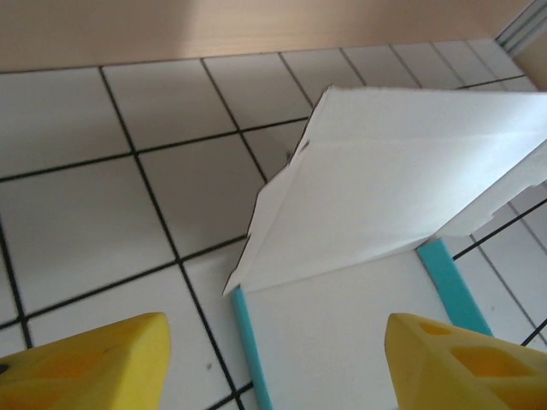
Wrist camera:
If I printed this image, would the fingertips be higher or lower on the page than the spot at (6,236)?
lower
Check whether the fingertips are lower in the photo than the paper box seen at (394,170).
yes
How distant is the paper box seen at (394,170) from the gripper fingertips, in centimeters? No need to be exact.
12
